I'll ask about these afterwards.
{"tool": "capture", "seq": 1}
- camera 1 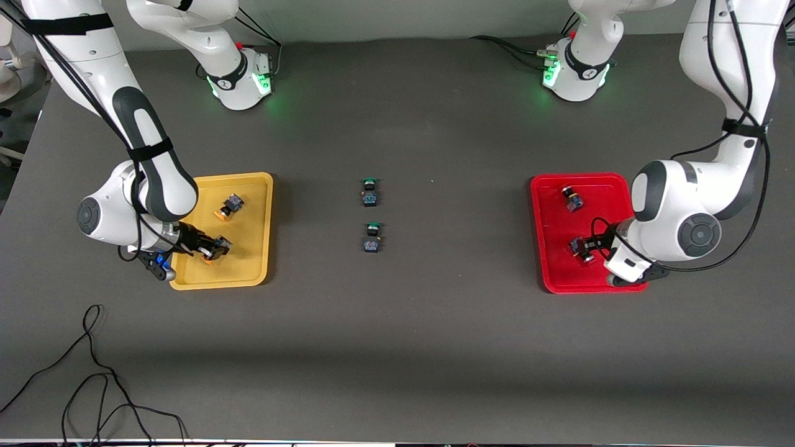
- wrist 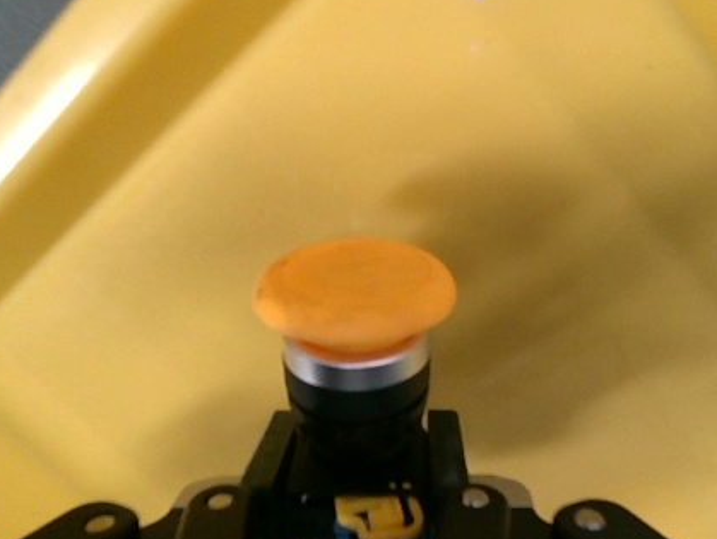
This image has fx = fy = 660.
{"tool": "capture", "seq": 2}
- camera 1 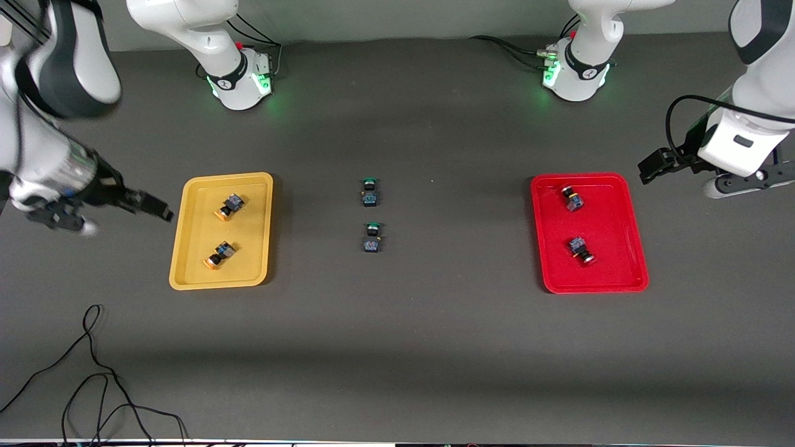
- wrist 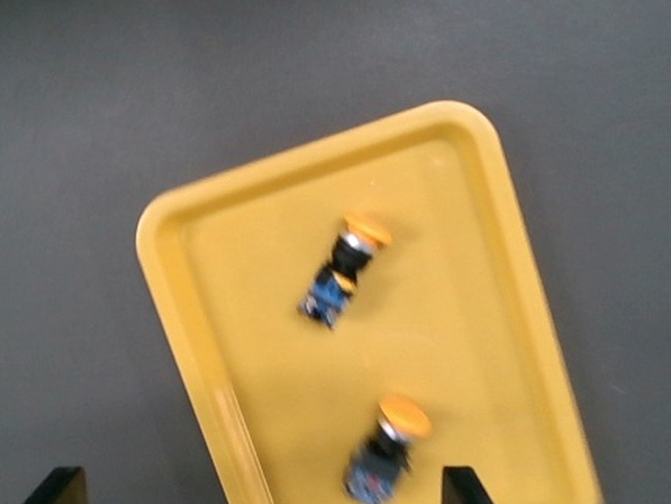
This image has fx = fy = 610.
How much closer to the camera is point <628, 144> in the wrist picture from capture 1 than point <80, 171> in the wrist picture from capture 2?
13 inches.

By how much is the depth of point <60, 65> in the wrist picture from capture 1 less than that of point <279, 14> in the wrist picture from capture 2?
12 inches.

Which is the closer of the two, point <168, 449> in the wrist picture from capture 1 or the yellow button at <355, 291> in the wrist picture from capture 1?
The yellow button at <355, 291> in the wrist picture from capture 1.

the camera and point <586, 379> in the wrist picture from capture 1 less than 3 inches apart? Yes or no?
No.

